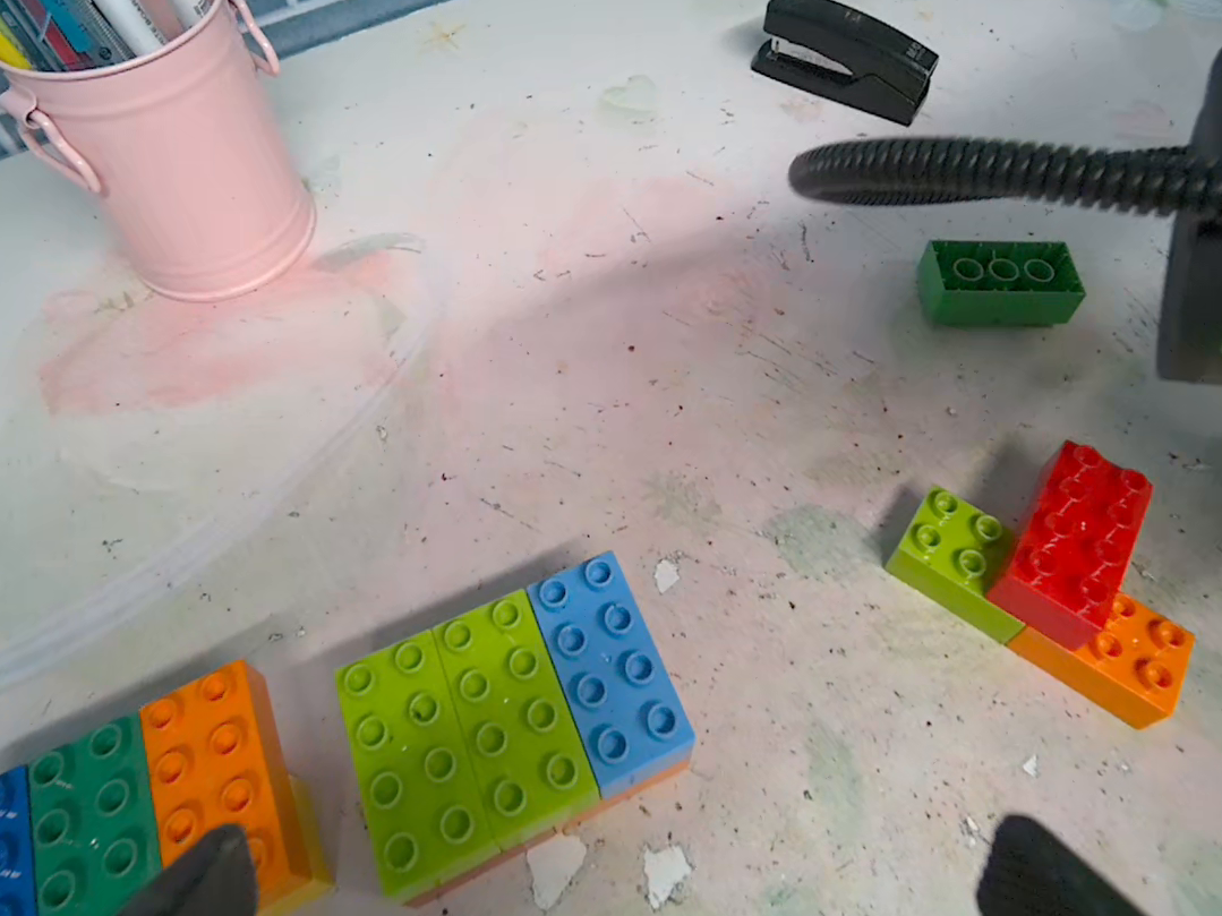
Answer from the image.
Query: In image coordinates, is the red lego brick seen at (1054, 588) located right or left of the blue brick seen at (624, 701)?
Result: right
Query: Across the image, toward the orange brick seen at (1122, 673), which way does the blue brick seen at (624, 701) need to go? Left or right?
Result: right
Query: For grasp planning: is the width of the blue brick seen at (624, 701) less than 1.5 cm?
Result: No
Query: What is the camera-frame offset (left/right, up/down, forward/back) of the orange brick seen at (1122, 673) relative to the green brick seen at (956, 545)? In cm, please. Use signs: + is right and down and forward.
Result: 4.5, 3.5, -2.5
